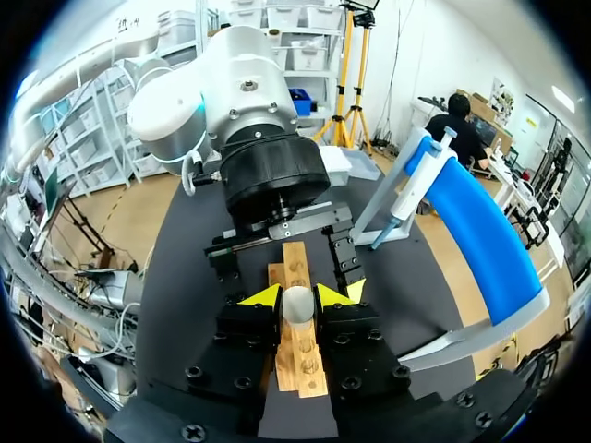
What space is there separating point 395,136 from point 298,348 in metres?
2.93

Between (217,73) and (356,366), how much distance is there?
0.25m

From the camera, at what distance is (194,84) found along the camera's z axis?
0.16 meters

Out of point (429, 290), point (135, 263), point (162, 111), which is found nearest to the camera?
point (162, 111)

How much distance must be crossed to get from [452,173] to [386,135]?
8.758ft

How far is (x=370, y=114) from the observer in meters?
2.17

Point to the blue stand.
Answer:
(480, 232)

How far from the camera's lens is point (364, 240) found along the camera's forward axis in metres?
0.41

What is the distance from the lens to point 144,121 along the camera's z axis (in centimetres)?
14.8

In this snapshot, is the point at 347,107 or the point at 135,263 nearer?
the point at 135,263

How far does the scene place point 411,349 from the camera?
25.1 centimetres

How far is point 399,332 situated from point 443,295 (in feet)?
0.47

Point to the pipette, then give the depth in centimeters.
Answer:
(411, 198), 22.9 centimeters

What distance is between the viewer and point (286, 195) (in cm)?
11.0

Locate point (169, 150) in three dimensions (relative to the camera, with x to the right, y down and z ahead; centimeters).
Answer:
(-17.2, -8.6, 20.7)

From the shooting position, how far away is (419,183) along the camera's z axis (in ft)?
0.69

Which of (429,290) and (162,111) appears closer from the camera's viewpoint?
(162,111)

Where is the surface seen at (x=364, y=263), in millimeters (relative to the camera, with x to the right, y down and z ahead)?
(136, 101, 386)

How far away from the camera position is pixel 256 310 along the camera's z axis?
0.08 metres
